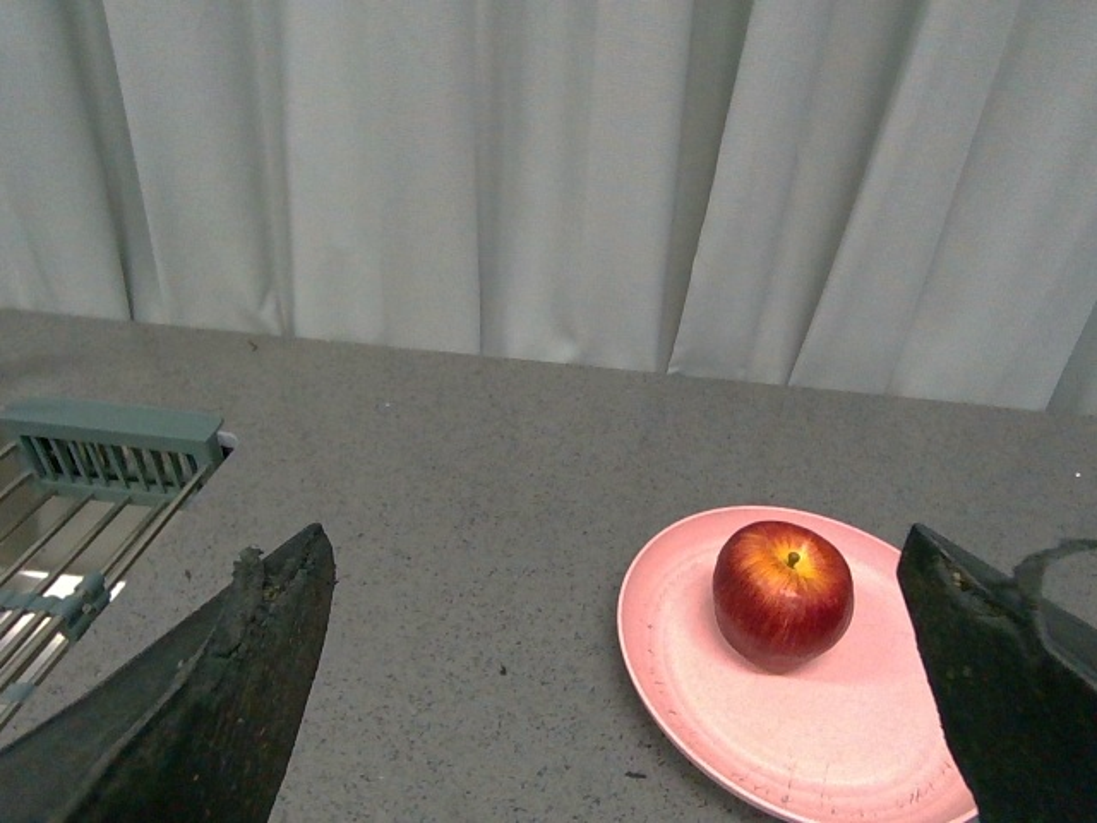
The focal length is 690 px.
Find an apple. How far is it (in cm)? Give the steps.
Location: (780, 595)
Endpoints: (782, 522), (782, 672)
Span in the image = 672 - 522 = 150 px
Actual span ≈ 8.7 cm
Depth = focal length × actual span / span in the image = 690 × 8.7 / 150 = 40.0 cm
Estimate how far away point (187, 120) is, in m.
0.630
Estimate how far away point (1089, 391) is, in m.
0.702
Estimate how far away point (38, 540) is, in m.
0.556
